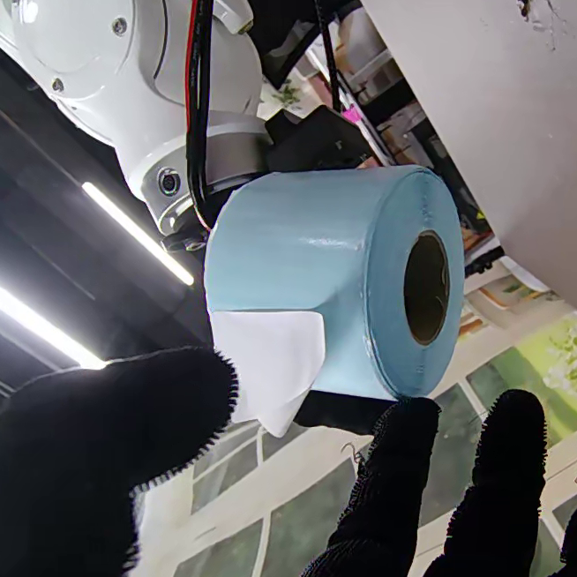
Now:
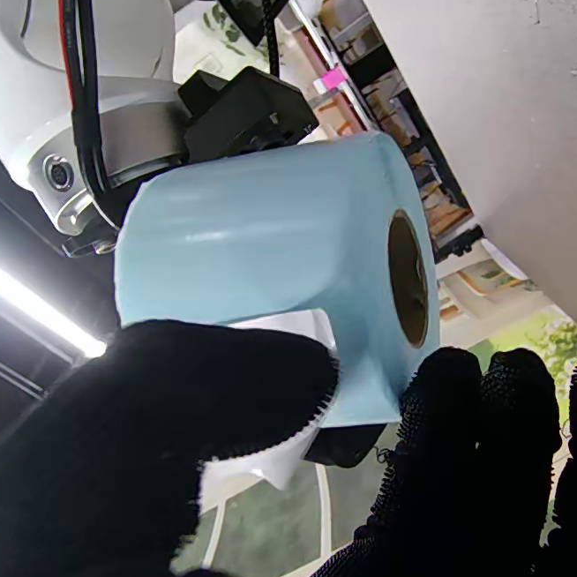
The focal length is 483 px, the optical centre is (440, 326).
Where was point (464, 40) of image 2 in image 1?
[484, 70]
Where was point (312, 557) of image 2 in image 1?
hidden
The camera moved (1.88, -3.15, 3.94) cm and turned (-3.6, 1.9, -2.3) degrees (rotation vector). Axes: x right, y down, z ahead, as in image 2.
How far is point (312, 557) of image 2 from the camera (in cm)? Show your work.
In image 1: hidden, so can't triangulate
Estimated depth ≈ 58.0 cm
